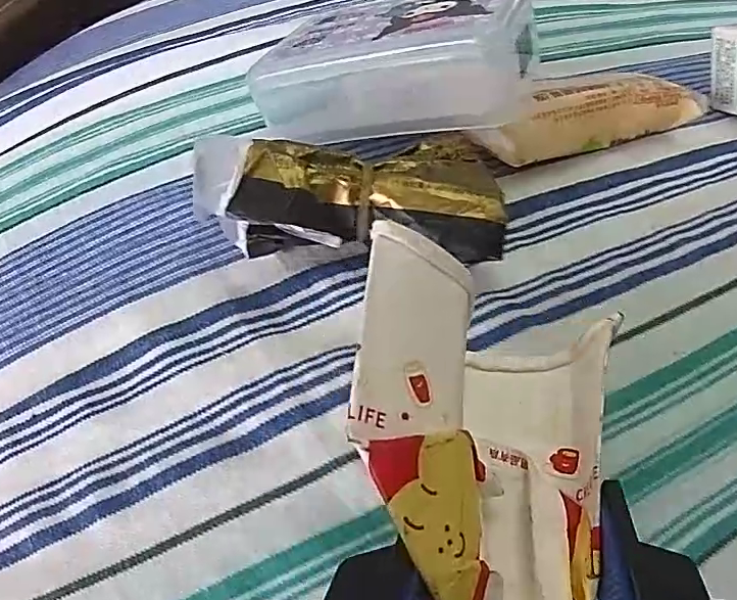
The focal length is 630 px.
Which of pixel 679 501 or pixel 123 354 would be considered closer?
pixel 679 501

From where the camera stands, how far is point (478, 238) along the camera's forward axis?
0.529 ft

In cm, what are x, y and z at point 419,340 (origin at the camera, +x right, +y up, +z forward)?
(0.8, -0.7, 10.0)

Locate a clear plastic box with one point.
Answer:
(406, 60)

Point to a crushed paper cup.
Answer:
(490,448)

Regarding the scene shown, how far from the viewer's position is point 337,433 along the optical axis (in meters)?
0.144

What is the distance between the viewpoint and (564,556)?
10.7 cm

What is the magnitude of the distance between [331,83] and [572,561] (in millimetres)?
155

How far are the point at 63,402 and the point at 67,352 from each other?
17 millimetres

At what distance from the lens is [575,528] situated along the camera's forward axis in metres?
0.110

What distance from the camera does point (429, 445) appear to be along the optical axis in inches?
3.85

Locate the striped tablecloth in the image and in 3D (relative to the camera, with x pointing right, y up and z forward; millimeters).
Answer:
(59, 468), at (-81, -40, 142)

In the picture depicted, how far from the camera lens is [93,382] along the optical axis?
15.9 centimetres

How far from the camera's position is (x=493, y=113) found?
7.26 inches

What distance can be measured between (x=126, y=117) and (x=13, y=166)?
0.054m

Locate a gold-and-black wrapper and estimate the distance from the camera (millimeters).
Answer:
(365, 193), 164 millimeters

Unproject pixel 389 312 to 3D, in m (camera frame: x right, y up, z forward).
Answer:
(0.003, -0.002, 0.099)

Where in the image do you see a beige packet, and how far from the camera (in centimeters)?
(591,109), 19.9 centimeters

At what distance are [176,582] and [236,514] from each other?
0.069ft

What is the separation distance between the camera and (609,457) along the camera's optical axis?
134mm

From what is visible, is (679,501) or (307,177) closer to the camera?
(679,501)

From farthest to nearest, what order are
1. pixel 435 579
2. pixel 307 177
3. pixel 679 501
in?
pixel 307 177 → pixel 679 501 → pixel 435 579
